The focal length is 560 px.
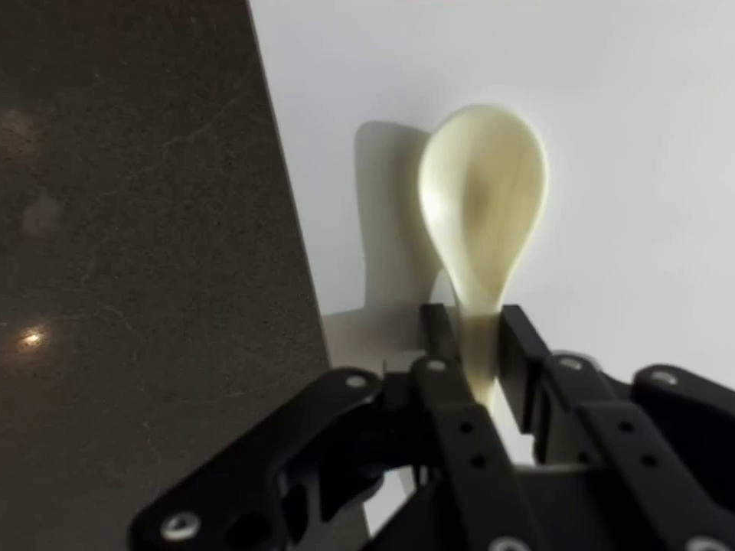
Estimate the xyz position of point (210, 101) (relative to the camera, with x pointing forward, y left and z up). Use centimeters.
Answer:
(82.7, 22.9, 25.5)

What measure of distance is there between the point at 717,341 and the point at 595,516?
0.116m

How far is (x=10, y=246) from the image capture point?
0.862 meters

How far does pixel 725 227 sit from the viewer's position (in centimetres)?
16.7

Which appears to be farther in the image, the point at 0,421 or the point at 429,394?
the point at 0,421

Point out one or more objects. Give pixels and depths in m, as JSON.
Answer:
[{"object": "white spoon", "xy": [481, 237], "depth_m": 0.157}]

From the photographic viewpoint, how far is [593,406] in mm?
104

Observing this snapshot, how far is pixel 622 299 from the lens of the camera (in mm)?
170

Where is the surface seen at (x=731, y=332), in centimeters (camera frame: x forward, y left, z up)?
(17.3, -11.3, -1.8)

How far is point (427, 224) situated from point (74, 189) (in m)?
0.836

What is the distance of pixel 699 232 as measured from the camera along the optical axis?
167 mm

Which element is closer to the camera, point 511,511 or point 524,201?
point 511,511

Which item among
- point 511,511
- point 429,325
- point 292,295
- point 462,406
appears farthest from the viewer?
point 292,295

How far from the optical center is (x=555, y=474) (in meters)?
0.096

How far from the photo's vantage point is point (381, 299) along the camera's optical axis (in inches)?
6.57

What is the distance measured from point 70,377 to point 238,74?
54.5cm

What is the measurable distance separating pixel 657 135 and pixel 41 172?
0.894 metres

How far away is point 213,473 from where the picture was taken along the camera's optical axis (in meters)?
0.094
